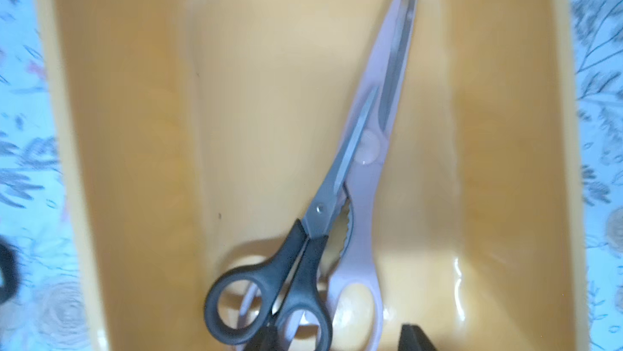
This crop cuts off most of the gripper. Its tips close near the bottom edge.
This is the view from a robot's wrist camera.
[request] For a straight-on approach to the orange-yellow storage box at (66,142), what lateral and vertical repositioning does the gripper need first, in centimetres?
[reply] 8.1 to the left, then 5.9 up
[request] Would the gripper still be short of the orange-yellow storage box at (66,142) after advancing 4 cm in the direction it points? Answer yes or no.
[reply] no
